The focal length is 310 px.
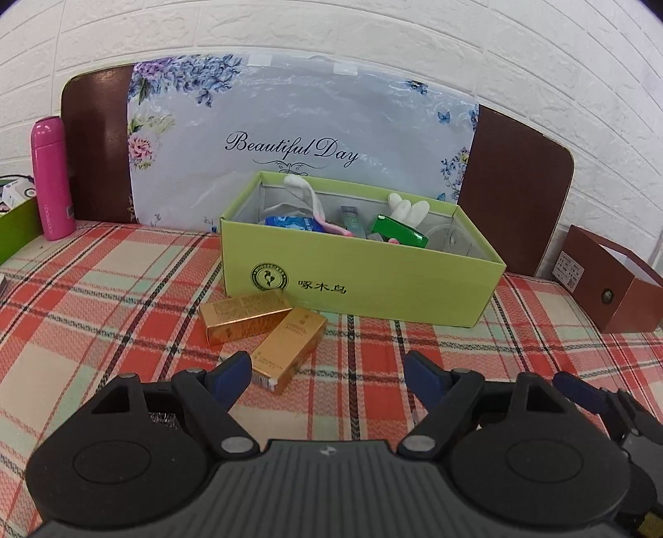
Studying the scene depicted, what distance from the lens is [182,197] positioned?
0.407 m

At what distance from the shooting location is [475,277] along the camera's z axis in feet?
0.932

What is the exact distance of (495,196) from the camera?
40.6 centimetres

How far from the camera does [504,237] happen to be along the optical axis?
1.450ft

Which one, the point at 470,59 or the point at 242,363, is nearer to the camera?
the point at 242,363

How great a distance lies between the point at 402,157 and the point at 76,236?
19.84 inches

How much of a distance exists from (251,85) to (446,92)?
255 mm

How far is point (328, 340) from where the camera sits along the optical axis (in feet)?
0.925

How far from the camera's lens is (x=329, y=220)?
420mm

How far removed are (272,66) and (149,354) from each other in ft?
1.157

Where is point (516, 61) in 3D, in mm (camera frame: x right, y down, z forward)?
(285, -328, 307)

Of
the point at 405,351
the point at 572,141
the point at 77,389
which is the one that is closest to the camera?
the point at 77,389

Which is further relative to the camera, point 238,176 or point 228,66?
point 238,176

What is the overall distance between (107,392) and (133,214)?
438 millimetres

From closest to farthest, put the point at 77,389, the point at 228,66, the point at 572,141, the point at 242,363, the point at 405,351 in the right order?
1. the point at 242,363
2. the point at 77,389
3. the point at 405,351
4. the point at 228,66
5. the point at 572,141

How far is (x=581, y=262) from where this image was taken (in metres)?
0.406

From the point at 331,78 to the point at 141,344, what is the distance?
365 millimetres

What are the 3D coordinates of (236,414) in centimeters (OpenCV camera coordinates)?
(-6.7, 9.9, 20.6)

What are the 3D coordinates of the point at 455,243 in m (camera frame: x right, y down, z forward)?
(0.176, -0.049, 0.394)

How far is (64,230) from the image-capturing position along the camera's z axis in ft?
1.181

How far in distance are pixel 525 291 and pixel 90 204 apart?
28.63 inches

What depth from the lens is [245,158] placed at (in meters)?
0.380

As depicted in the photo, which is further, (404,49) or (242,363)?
(404,49)
